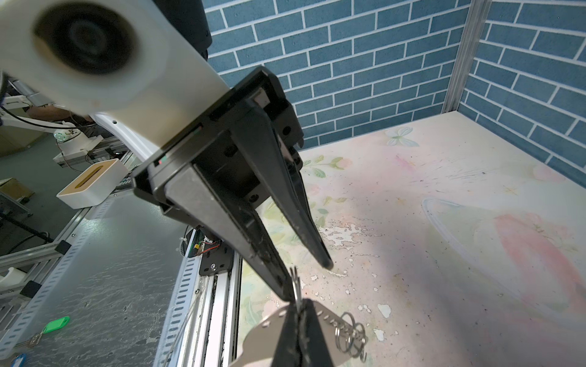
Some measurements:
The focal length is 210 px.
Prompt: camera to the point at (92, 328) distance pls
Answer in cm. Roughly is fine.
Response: 41

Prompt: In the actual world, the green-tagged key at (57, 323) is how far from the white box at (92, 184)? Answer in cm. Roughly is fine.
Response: 42

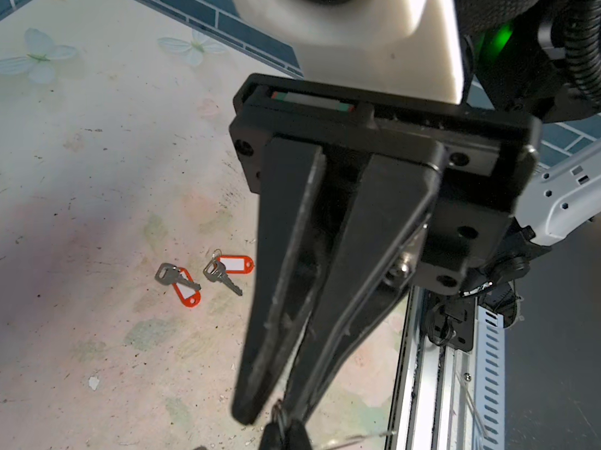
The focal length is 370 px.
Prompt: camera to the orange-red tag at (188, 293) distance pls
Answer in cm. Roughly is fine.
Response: 42

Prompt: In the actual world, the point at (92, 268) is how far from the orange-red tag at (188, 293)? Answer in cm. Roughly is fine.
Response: 11

